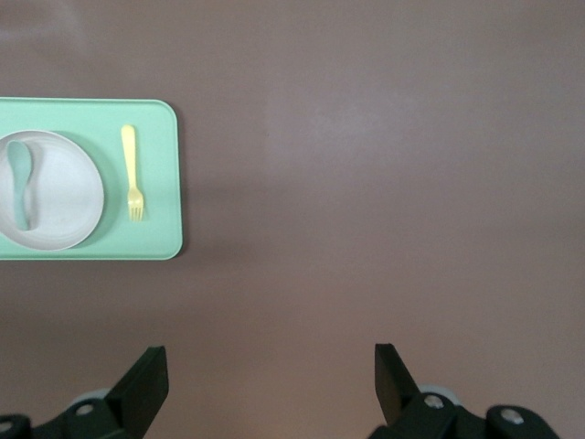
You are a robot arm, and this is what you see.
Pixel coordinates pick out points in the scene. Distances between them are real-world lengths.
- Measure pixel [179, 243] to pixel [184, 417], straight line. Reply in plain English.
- ~34.8 cm
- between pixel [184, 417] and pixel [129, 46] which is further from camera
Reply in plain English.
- Pixel [184, 417] is further.
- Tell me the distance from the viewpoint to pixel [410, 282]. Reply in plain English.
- I'd say 64.6 cm.
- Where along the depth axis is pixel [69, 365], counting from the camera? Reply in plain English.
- About 65.0 cm from the camera.
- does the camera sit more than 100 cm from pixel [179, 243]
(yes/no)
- No
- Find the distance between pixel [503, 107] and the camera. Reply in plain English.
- Around 59.5 cm.
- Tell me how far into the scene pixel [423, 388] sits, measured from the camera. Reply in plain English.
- Its depth is about 67.9 cm.
